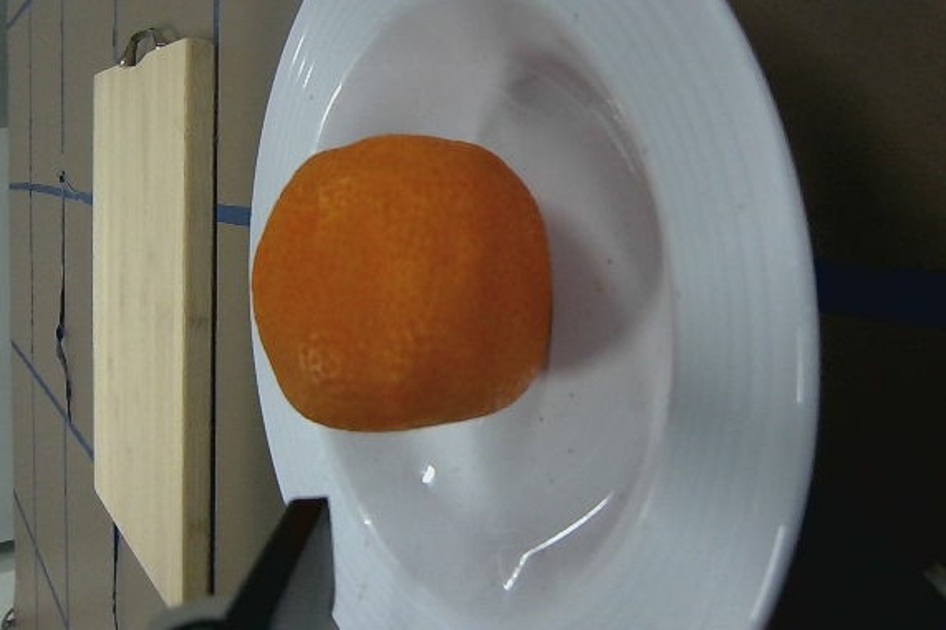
- How big is the sideways gap from the hand to the plate at pixel (507, 4), and which way?
- Estimate: 0.5 inches left.
- What's the distance from the claw tips to the orange at pixel (405, 294)?
- Approximately 2.2 inches.
- What's the camera's distance to the plate at pixel (507, 4)?
- It's about 7.1 inches away.
